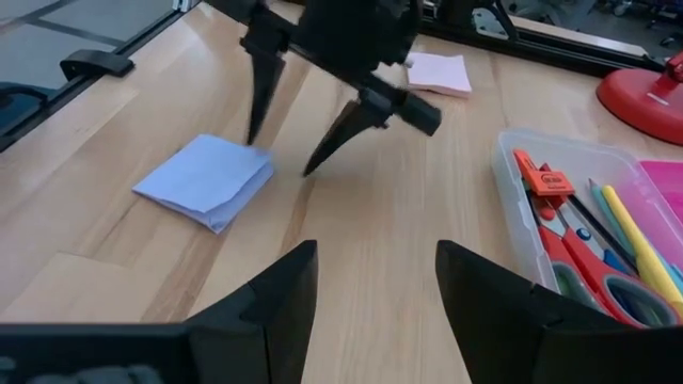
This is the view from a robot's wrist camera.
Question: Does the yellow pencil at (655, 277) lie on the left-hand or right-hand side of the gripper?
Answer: Right

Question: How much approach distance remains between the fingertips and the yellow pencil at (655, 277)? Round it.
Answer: 11 centimeters

